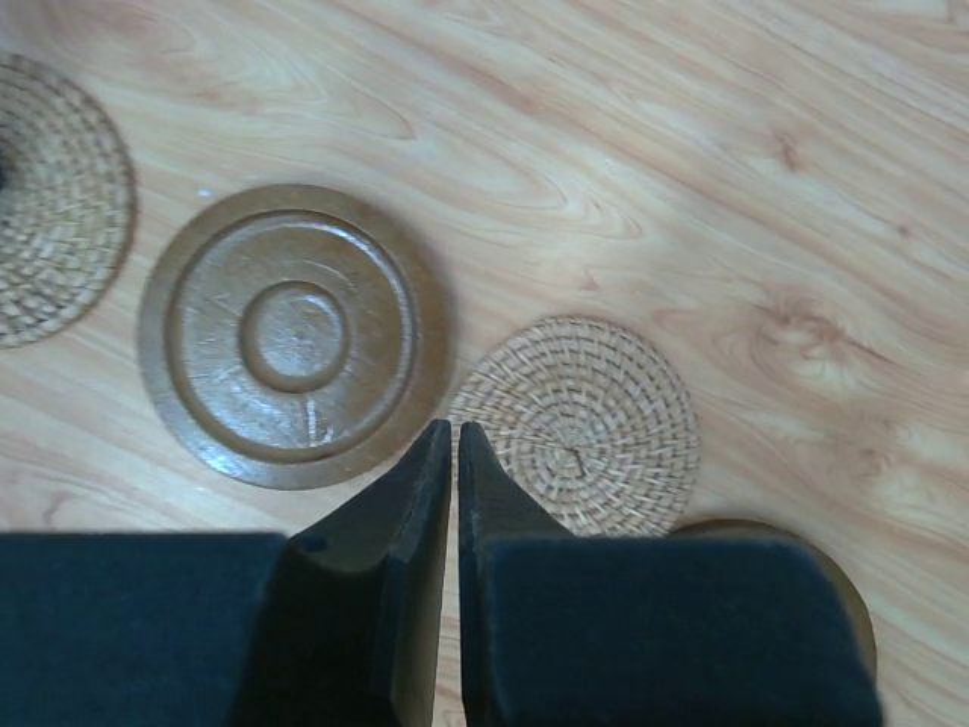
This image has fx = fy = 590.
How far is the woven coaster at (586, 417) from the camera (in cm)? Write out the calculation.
True size ~ 9.3 cm
Edge pixels: (508, 341), (683, 508)
Apparent size = sqrt((683 - 508)**2 + (508 - 341)**2) = 242 px
Depth = focal length * true size / apparent size = 590 * 9.3 / 242 = 22.7 cm
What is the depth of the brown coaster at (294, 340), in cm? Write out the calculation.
True size ~ 11.3 cm
Edge pixels: (140, 336), (448, 336)
Apparent size = 448 - 140 = 308 px
Depth = focal length * true size / apparent size = 590 * 11.3 / 308 = 21.6 cm
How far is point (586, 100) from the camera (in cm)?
22.5
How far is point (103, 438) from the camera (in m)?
0.218
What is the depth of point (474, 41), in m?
0.222
